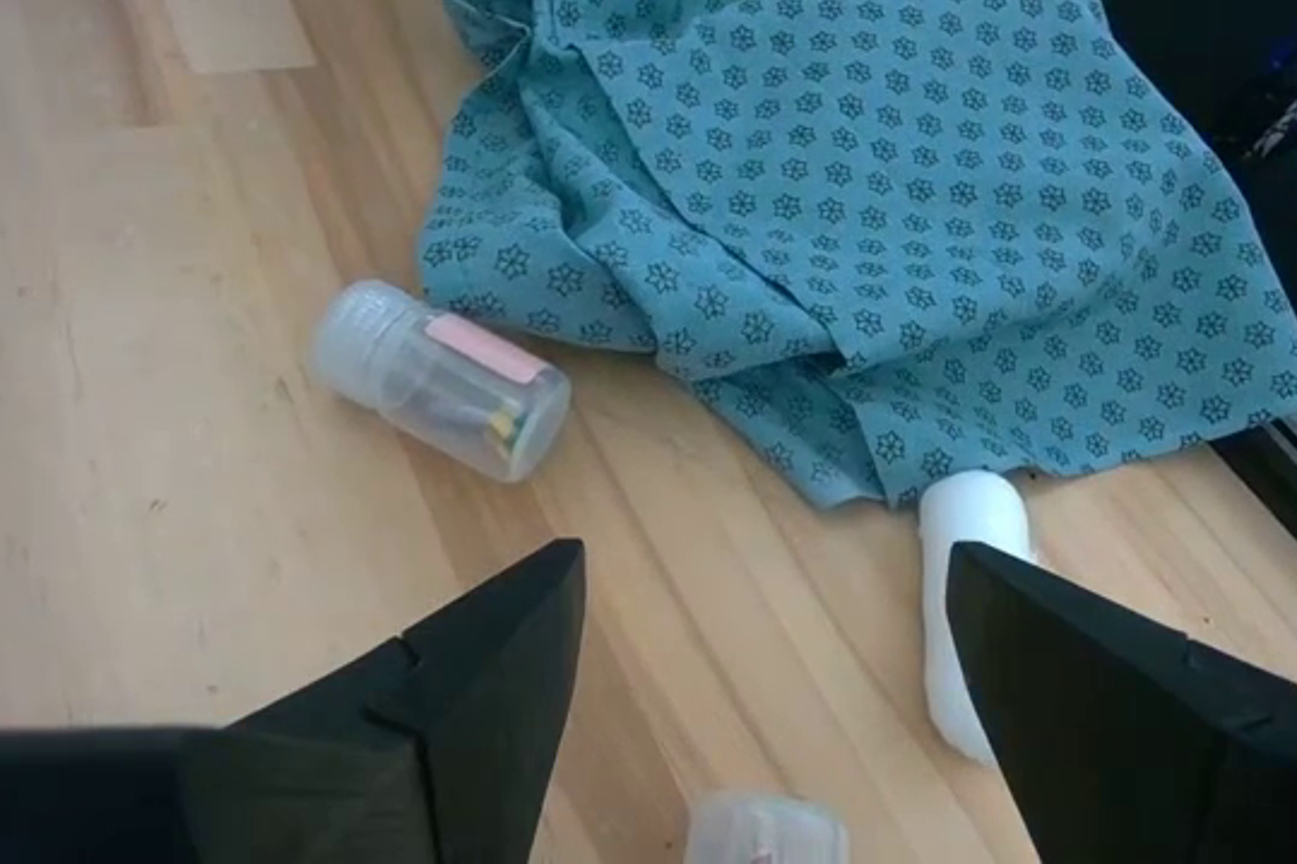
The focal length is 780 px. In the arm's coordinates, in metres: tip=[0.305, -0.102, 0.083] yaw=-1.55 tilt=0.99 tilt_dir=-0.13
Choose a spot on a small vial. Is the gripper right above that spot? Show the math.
Small vial: pixel (415, 362)
Where the gripper would land: (655, 740)
Gap right in the image: about -0.070 m
Gap up in the image: about 0.079 m
Image right, in the arm's axes = (cos(yaw), sin(yaw)) = (cos(-1.55), sin(-1.55)) = (0.021, -1.000)
Image up, in the arm's axes = (-sin(yaw), cos(yaw)) = (1.000, 0.021)
Move = gap right * image right + gap up * image up = -0.070 * (0.021, -1.000) + 0.079 * (1.000, 0.021) = (0.078, 0.072) m
Target = tip + move = (0.305, -0.102) + (0.078, 0.072) = (0.383, -0.030) m
Length of the move = sqrt(0.078^2 + 0.072^2) = 0.106 m
Lined up (within 0.02 m)? 0.106 >= 0.02, so no
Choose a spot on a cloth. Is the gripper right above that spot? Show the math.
Cloth: pixel (874, 203)
Where the gripper would land: (655, 740)
Gap right in the image: about 0.062 m
Gap up in the image: about 0.171 m
Image right, in the arm's axes = (cos(yaw), sin(yaw)) = (cos(-1.55), sin(-1.55)) = (0.021, -1.000)
Image up, in the arm's axes = (-sin(yaw), cos(yaw)) = (1.000, 0.021)
Move = gap right * image right + gap up * image up = 0.062 * (0.021, -1.000) + 0.171 * (1.000, 0.021) = (0.172, -0.058) m
Target = tip + move = (0.305, -0.102) + (0.172, -0.058) = (0.477, -0.160) m
Length of the move = sqrt(0.172^2 + (-0.058)^2) = 0.182 m
Lined up (within 0.02 m)? 0.182 >= 0.02, so no
